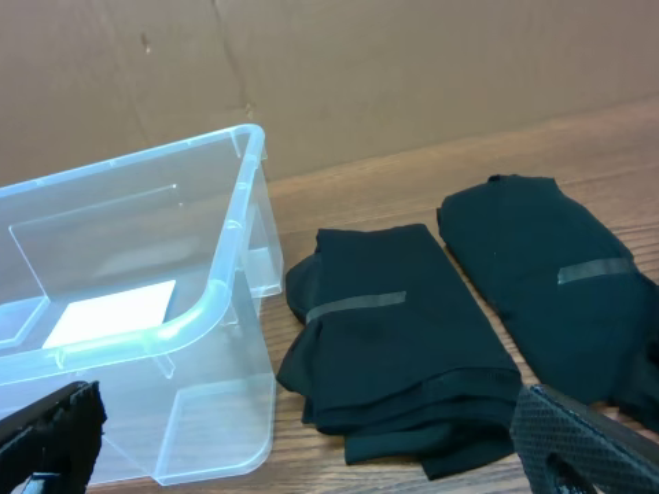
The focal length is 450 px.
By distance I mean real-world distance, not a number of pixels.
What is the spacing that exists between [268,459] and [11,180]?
605mm

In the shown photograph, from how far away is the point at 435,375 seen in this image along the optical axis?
26.1 centimetres

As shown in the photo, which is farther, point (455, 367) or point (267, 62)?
point (267, 62)

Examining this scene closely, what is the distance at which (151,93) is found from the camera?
0.573 metres

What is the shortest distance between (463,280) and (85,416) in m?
0.287

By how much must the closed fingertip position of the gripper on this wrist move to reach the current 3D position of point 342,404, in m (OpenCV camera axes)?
(0.012, 0.057, 0.167)

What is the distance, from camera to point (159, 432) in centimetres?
24.6

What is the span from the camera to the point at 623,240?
368 mm

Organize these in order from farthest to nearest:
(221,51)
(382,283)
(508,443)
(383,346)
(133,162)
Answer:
(221,51), (133,162), (382,283), (383,346), (508,443)

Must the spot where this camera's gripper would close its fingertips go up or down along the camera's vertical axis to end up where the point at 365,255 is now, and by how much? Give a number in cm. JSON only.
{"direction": "up", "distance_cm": 2.7}

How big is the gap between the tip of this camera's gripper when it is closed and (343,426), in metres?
0.184

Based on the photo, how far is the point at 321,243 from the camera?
39.6 cm

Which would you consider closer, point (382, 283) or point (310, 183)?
point (382, 283)

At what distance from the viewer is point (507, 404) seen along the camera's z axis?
0.256m

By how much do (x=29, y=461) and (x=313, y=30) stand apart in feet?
1.832

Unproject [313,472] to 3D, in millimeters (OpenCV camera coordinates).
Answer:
(-9, 133, 261)

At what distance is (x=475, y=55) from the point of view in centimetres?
55.9

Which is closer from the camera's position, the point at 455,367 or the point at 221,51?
the point at 455,367

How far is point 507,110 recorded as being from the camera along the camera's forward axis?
1.949 ft

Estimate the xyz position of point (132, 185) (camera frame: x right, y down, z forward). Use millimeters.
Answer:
(-195, -61, 432)

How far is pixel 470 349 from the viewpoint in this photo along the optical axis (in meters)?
0.275

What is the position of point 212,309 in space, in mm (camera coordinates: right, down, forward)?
(-50, 27, 187)

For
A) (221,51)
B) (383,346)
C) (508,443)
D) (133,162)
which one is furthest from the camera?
(221,51)

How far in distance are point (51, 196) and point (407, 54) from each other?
439 millimetres

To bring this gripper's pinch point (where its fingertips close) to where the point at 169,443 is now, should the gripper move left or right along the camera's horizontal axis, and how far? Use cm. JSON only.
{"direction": "left", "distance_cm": 8.9}

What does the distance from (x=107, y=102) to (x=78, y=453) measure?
59.8 centimetres

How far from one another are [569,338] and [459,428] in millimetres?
97
